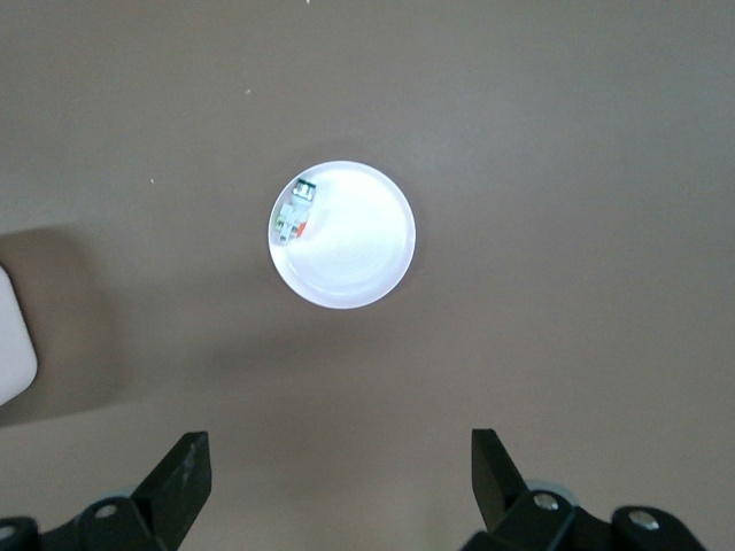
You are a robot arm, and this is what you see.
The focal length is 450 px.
At what distance from the camera does the spot at pixel [319, 528] appear? Round it.
Answer: The camera is 0.65 meters from the spot at pixel [319, 528].
At what distance from the camera does the spot at pixel [451, 261] appear? Round it.
Answer: The camera is 0.58 meters from the spot at pixel [451, 261].
At what distance from the camera does the spot at pixel [618, 372] appear? Round it.
Answer: The camera is 0.61 meters from the spot at pixel [618, 372].
